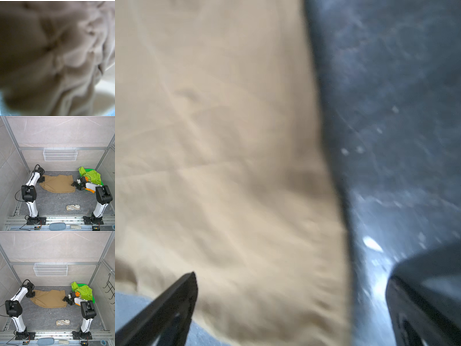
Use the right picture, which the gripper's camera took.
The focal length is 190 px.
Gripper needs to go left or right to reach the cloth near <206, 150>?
Easy: left.
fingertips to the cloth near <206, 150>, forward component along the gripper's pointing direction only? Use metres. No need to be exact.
Close to 0.07 m.
